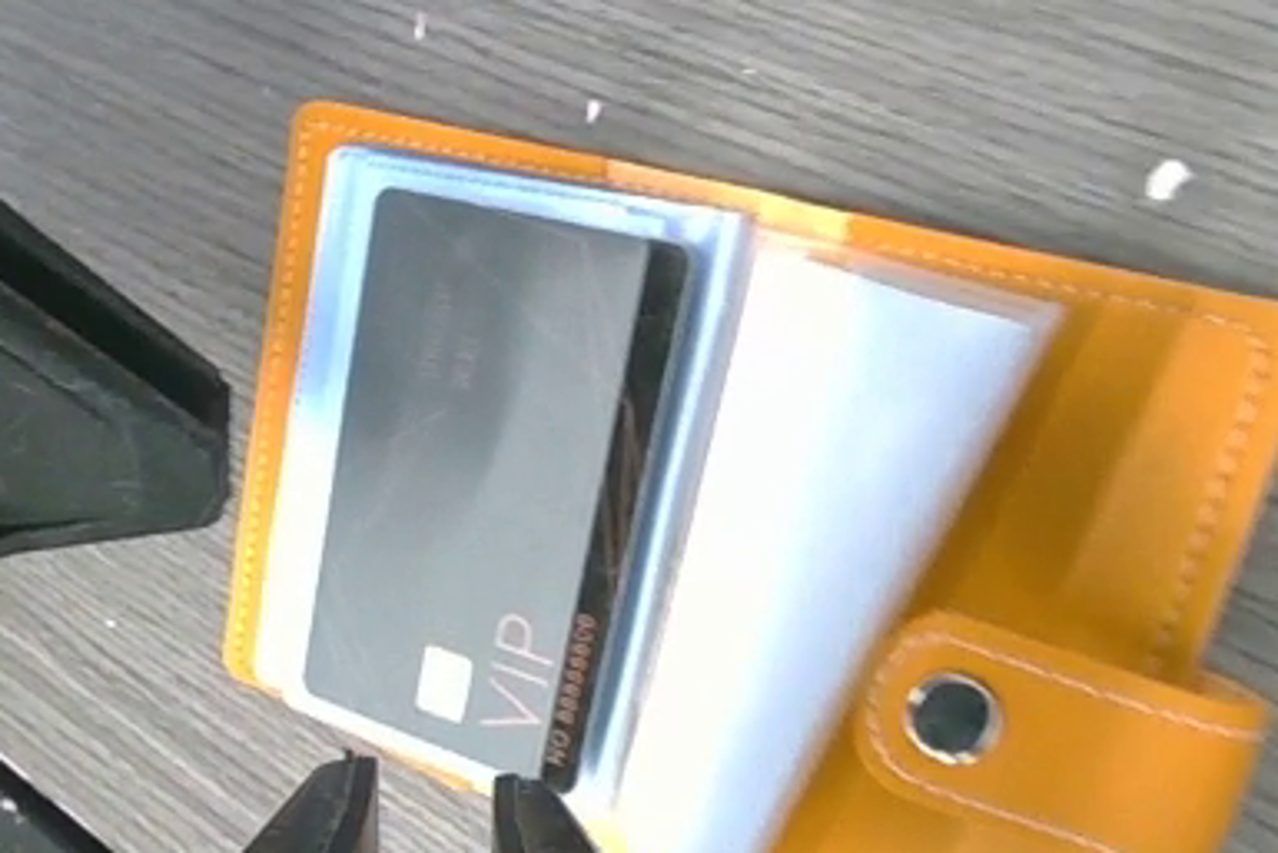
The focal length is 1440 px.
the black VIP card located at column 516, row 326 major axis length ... 85mm
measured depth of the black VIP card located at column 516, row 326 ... 217mm
